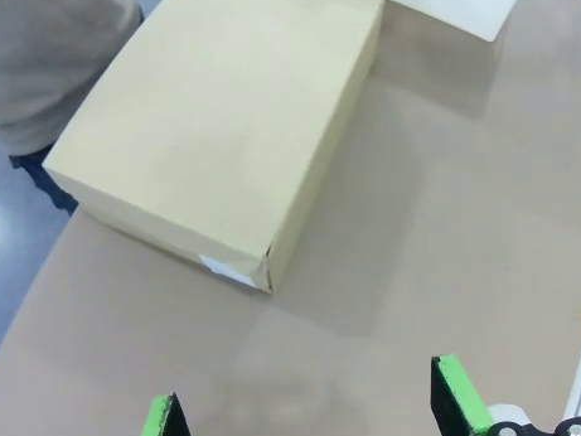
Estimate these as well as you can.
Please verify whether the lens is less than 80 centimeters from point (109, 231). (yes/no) yes
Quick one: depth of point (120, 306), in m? approximately 0.455 meters
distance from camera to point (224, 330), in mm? approximately 448 millimeters
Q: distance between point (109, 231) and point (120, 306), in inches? approximately 3.5 inches
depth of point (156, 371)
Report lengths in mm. approximately 431 millimeters
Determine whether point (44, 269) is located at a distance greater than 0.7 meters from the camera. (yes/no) no
